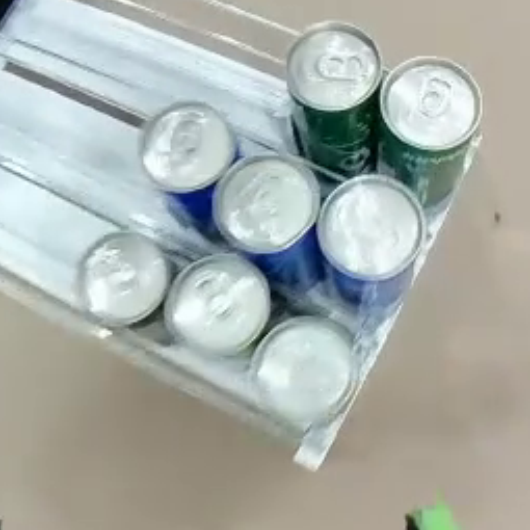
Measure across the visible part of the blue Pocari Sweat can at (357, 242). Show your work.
Physical size ≈ 5.1 cm
Edge pixels: (319, 242), (422, 242)
Size in the image = 422 - 319 = 103 px
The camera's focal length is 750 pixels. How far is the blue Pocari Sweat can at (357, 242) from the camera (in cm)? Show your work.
Depth = focal length × physical size / size in the image = 750 × 5.1 / 103 = 37.1 cm
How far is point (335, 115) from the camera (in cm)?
37.4
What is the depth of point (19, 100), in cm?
55.9
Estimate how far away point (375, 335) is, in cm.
48.1
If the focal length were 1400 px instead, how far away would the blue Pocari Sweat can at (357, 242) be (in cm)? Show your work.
Depth = focal length × physical size / size in the image = 1400 × 5.1 / 103 = 69.3 cm
